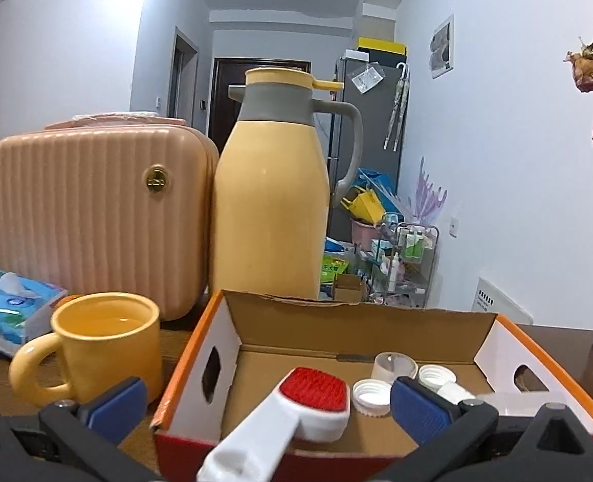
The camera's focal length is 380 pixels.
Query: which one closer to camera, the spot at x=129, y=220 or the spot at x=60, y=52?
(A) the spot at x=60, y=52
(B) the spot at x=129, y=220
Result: B
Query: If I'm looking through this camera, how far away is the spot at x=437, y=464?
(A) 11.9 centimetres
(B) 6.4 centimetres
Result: B
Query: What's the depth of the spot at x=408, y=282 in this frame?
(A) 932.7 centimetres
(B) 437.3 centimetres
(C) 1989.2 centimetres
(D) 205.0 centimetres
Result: D
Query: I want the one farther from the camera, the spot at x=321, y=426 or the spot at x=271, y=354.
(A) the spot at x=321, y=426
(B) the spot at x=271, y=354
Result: B
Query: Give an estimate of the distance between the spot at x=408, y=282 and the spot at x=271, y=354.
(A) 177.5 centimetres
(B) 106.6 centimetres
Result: A
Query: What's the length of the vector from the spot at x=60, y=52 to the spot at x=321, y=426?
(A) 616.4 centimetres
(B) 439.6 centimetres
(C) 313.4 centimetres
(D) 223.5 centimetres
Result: C
